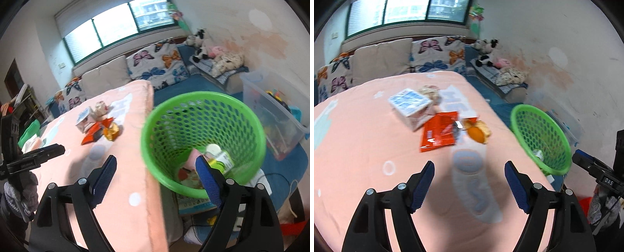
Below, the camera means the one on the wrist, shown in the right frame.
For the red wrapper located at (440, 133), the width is 0.07 meters.
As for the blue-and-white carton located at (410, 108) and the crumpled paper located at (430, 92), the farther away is the crumpled paper.
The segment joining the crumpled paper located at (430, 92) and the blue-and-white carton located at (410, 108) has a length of 0.08 meters.
